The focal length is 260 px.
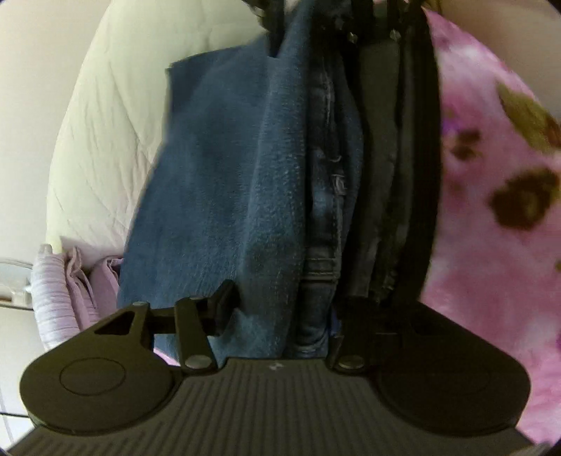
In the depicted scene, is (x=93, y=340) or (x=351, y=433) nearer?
(x=351, y=433)

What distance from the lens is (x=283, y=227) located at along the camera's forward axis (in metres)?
0.098

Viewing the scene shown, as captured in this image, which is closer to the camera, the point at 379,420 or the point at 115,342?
the point at 379,420

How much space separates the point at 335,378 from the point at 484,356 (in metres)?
0.046

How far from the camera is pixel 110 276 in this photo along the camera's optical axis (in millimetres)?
522

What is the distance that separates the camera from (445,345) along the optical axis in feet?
0.206

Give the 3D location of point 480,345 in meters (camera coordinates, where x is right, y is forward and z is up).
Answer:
(0.062, 0.057, -0.035)

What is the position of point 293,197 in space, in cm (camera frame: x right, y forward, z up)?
(0.5, 9.7, 1.3)

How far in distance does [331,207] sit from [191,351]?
71 millimetres

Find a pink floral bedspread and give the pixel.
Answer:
(491, 245)

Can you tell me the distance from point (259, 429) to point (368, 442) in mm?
23

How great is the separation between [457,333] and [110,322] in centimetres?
11.9

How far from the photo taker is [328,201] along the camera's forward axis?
100mm

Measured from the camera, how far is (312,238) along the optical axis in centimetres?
10.1

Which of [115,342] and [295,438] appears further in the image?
[115,342]

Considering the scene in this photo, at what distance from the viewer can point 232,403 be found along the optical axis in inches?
1.97

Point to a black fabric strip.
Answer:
(396,175)

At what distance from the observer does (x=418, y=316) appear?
81mm

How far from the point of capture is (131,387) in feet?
0.162
